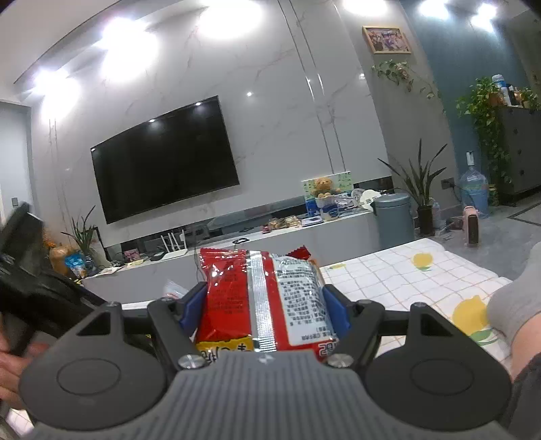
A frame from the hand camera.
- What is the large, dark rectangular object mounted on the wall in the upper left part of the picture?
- A television
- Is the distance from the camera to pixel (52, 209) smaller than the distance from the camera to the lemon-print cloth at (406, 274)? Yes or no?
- No.
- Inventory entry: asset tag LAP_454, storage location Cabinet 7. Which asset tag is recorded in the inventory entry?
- LAP_454
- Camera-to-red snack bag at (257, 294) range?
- Somewhere near 0.12 metres.
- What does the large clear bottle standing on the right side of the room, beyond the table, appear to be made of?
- Clear plastic
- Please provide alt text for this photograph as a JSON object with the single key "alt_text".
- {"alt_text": "A black gripper holds a red and white packet in a room with a wall-mounted television, potted plants and a table covered with a patterned cloth."}
